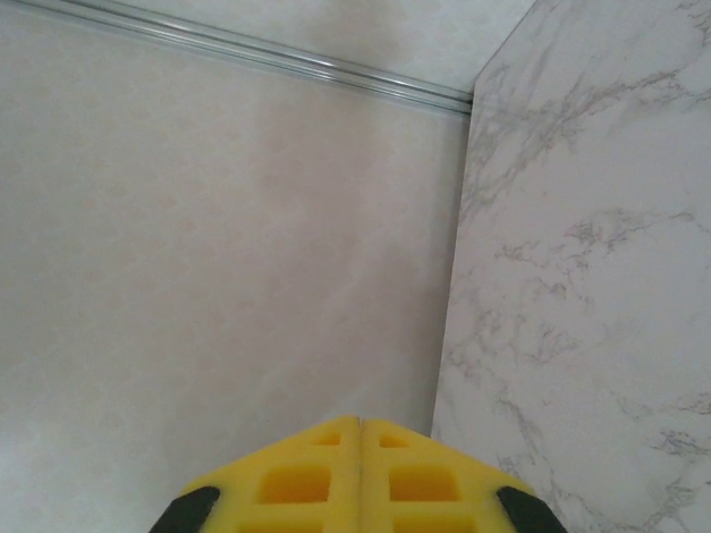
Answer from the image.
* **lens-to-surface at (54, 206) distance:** 26.0in
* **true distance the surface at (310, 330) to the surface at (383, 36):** 18.4in
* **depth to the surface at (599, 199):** 14.6in
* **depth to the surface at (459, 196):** 31.2in
